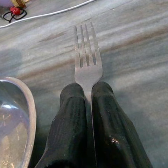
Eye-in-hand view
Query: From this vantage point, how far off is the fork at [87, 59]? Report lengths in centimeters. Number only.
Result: 13.8
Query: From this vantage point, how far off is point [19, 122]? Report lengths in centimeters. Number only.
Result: 12.5
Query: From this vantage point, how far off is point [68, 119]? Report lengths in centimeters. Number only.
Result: 6.3
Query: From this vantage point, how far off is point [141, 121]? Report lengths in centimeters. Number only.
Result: 9.5
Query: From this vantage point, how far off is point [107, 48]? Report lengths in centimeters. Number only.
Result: 14.7
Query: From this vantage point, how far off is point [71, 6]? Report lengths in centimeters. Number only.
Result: 26.3
